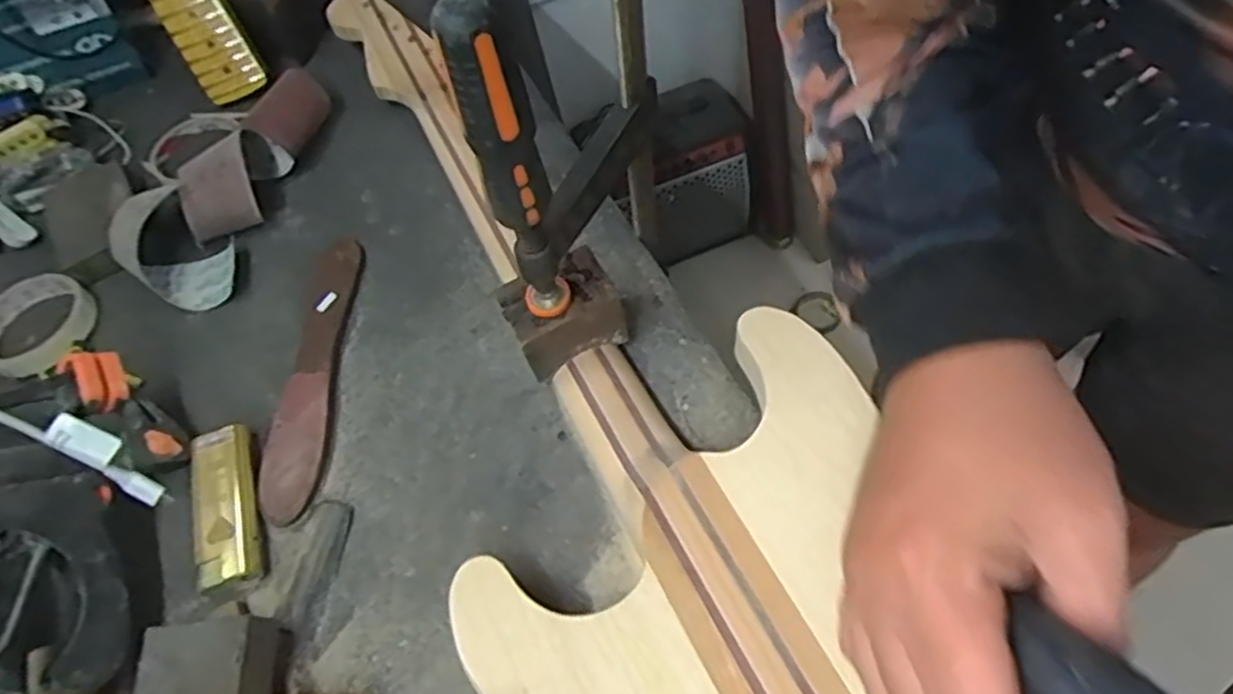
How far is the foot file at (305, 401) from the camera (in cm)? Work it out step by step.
Endpoints: (348, 239), (276, 527)
Physical size ≈ 21.4 cm
Apparent size = √((348 − 276)² + (527 − 239)²) = 297 px
Focal length ≈ 750 px
Depth = focal length × physical size ÷ apparent size = 750 × 21.4 ÷ 297 = 54.0 cm
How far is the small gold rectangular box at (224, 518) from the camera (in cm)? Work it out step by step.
Endpoints: (215, 430), (233, 581)
Physical size ≈ 9.8 cm
Apparent size = √((233 − 215)² + (581 − 430)²) = 152 px
Depth = focal length × physical size ÷ apparent size = 750 × 9.8 ÷ 152 = 48.4 cm
